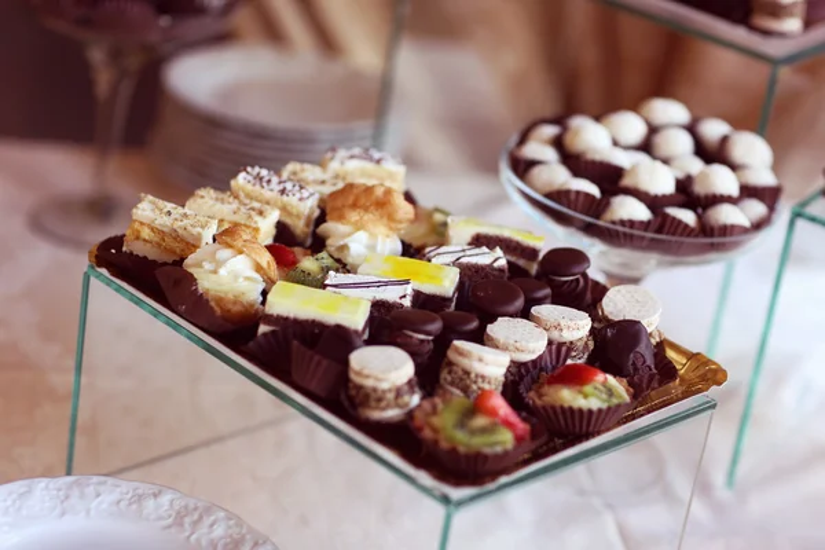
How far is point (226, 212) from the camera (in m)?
0.92
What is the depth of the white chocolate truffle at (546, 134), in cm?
111.0
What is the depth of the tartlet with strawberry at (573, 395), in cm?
80.9
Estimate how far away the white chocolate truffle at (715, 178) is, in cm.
104.0
